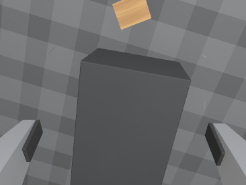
Compare the spot at (188, 119) with the spot at (153, 105): which one is closer to the camera? the spot at (153, 105)
Taking depth into account, what's the distance between the spot at (179, 26) and the box at pixel (125, 127) in cm? A rough figure will do. 12 cm
What's the camera depth reading for the block at pixel (132, 10) in cm? A rough figure will do. 22 cm
Has the box at pixel (125, 127) got more than 40 cm of space between it and the camera? (yes/no) no
